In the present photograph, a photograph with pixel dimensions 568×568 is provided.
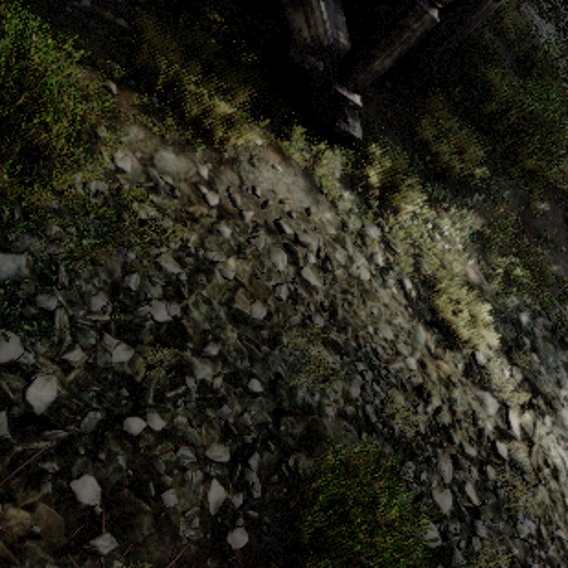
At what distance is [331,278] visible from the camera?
197 inches

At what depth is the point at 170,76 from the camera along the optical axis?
462 centimetres

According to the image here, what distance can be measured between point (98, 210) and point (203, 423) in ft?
4.86

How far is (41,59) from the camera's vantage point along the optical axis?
331 cm

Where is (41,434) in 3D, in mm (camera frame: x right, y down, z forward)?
(-1183, 732, 2868)

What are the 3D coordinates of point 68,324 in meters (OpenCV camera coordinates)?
(-1.19, 0.22, 3.26)

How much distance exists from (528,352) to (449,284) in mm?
1203

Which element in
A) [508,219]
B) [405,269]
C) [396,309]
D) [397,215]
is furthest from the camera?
[508,219]

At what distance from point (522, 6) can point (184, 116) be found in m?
11.2

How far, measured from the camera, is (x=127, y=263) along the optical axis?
3710 mm

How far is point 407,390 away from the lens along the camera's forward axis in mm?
4926

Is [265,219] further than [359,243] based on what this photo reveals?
No

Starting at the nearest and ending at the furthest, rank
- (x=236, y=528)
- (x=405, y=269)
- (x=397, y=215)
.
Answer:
1. (x=236, y=528)
2. (x=405, y=269)
3. (x=397, y=215)

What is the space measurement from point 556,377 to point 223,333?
4616mm

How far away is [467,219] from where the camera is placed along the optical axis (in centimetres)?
729

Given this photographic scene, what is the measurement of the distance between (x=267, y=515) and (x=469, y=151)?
566 cm

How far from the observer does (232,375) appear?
383 centimetres

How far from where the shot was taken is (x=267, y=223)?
15.8ft

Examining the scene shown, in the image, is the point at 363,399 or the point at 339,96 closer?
the point at 363,399

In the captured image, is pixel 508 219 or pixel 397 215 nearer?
pixel 397 215

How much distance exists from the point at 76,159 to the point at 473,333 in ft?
13.4

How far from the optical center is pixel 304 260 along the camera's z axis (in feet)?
16.0

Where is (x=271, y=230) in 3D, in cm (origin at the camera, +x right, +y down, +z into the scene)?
(-11, -44, 480)
